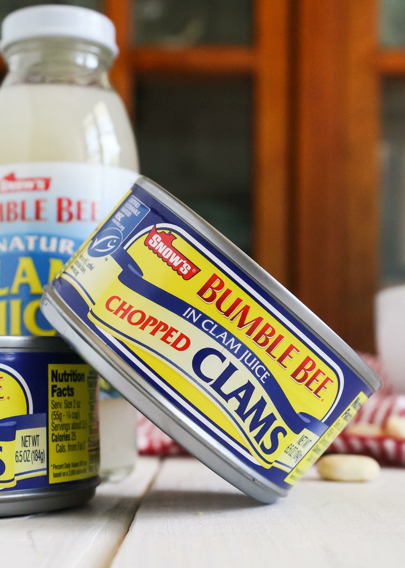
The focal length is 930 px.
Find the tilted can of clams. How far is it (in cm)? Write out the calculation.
Location: (206, 343)
Edges: (86, 241), (326, 445)
Size in pixels = sqrt((326 - 86)^2 + (445 - 241)^2) = 315 px
Physical size: about 8.2 cm
Distance = focal length * physical size / size in pixels = 930 * 8.2 / 315 = 24.2 cm
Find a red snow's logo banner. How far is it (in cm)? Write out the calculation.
Location: (170, 253)
Edges: (149, 232), (194, 275)
Size in pixels = sqrt((194 - 149)^2 + (275 - 232)^2) = 62 px
Physical size: about 1.6 cm
Distance = focal length * physical size / size in pixels = 930 * 1.6 / 62 = 24.0 cm
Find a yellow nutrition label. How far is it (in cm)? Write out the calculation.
Location: (72, 423)
Edges: (72, 365), (73, 480)
Size in pixels = sqrt((73 - 72)^2 + (480 - 365)^2) = 115 px
Physical size: about 3.1 cm
Distance = focal length * physical size / size in pixels = 930 * 3.1 / 115 = 25.1 cm
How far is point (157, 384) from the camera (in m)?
0.239
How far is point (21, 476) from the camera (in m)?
0.239
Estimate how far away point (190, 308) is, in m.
0.240
